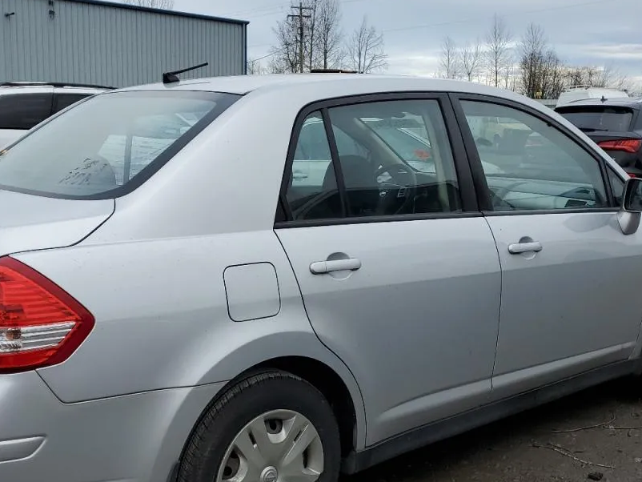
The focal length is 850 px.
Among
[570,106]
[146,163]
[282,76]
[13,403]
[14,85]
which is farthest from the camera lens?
[570,106]

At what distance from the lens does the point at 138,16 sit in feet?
101

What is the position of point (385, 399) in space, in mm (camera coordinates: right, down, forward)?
(233, 574, 3075)

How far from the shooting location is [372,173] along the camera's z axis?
319 cm

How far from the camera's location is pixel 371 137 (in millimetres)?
3251

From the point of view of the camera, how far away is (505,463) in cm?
384

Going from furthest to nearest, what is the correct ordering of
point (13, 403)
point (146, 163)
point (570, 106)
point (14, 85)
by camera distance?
point (570, 106), point (14, 85), point (146, 163), point (13, 403)

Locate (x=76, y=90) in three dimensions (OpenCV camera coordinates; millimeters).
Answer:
(-3080, -1901, 10579)

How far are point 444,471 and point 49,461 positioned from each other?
2.01m

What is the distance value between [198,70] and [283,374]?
31744 mm

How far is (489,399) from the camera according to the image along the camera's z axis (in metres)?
3.55

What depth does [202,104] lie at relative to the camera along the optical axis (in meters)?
3.03

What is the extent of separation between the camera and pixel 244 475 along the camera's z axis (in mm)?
2638

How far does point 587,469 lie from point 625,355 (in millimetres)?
741

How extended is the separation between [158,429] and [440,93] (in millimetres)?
1930

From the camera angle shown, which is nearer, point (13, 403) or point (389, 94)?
point (13, 403)

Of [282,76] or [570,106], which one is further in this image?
[570,106]

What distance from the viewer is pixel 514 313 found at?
11.6 ft

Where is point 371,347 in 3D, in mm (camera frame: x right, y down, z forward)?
(173, 374, 2964)

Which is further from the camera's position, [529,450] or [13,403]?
[529,450]

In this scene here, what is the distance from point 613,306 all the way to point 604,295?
0.12 metres

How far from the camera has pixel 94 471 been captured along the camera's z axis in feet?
7.58

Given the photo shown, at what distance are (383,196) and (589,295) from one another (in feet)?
4.24
